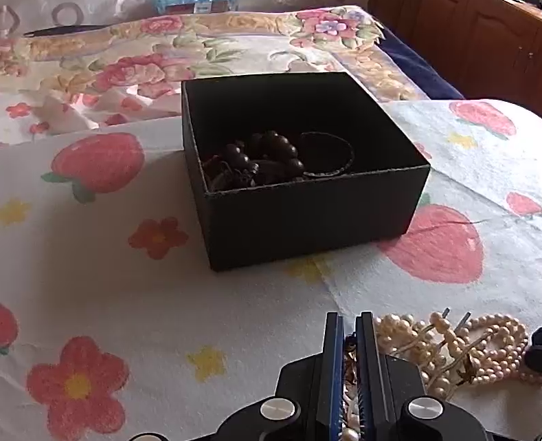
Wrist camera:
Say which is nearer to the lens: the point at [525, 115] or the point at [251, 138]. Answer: The point at [251, 138]
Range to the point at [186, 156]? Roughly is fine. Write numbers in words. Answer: Twenty-nine centimetres
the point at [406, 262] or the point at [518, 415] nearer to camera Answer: The point at [518, 415]
